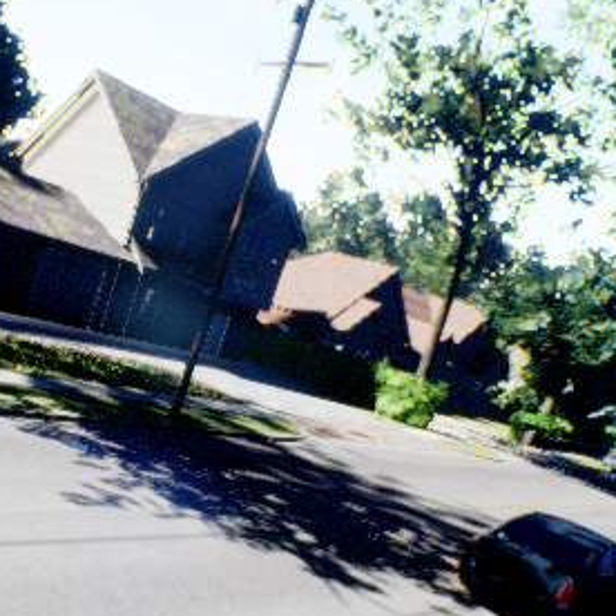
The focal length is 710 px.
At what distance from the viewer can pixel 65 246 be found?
1143 inches

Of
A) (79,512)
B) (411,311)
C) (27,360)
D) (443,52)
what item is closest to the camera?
(79,512)

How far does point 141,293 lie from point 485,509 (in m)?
18.3

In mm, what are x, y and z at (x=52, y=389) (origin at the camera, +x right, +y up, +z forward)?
(-6259, -1957, 16614)

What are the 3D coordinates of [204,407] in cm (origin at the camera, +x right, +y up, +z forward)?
(-319, -303, 2145)

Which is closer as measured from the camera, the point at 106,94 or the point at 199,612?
the point at 199,612

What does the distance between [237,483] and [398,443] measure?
1479 centimetres

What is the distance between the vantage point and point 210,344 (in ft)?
123

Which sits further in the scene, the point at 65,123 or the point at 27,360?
the point at 65,123

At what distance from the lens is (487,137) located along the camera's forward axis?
34.4 metres

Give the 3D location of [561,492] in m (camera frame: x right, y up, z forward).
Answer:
(9.93, -7.63, 30.93)

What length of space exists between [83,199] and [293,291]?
17.2m

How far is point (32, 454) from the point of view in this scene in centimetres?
1162

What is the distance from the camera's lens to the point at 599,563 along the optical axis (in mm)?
12744

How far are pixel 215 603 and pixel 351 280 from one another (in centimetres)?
3959

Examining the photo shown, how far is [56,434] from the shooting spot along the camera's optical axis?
13.4m

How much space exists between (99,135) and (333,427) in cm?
1797

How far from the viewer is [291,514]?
1378cm

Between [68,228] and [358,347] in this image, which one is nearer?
[68,228]

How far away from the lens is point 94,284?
101 ft

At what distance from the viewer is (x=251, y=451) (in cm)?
1809

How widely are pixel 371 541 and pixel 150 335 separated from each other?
22006 millimetres

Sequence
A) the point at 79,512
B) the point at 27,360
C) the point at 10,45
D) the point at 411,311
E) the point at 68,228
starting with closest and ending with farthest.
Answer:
the point at 79,512, the point at 27,360, the point at 68,228, the point at 411,311, the point at 10,45
